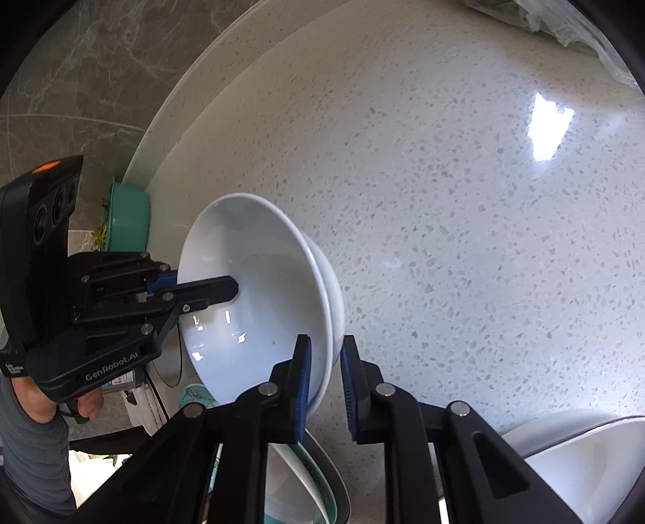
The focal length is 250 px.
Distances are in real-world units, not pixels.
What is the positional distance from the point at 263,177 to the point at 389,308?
14.0 cm

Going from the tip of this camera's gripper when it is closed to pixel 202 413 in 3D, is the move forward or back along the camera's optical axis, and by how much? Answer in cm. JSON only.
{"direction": "back", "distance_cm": 7.0}

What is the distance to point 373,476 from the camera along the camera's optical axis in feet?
0.427

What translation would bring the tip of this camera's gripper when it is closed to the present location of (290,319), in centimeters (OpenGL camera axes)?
(-2.1, 1.1, -2.2)

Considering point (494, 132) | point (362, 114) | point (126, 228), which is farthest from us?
point (126, 228)

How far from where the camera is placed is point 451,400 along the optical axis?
0.351ft

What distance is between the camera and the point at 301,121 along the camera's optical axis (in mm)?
162

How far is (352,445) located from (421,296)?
0.111 metres

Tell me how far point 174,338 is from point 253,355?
0.688 feet

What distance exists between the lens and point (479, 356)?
10.1cm

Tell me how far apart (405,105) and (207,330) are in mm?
193

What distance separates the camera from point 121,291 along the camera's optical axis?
13.3cm

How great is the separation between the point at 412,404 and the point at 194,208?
0.943ft

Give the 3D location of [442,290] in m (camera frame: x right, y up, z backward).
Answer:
(0.059, -0.006, -0.113)

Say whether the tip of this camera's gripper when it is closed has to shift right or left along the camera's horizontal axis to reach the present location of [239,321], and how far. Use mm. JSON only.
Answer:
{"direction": "left", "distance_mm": 57}

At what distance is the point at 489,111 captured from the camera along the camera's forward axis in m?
0.089

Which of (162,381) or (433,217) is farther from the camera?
(162,381)

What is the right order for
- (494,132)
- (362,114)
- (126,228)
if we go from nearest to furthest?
(494,132) < (362,114) < (126,228)

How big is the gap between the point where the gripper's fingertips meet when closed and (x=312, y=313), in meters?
0.023

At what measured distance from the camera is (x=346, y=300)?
0.143 metres

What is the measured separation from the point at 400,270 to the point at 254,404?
0.313ft

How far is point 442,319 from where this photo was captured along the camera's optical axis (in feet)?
0.369

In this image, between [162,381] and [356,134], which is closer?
[356,134]

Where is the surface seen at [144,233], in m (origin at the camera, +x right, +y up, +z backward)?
(-0.323, 0.082, -0.353)

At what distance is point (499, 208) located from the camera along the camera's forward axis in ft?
0.309

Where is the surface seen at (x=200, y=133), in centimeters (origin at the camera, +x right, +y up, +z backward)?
(-16.3, 19.3, -25.8)
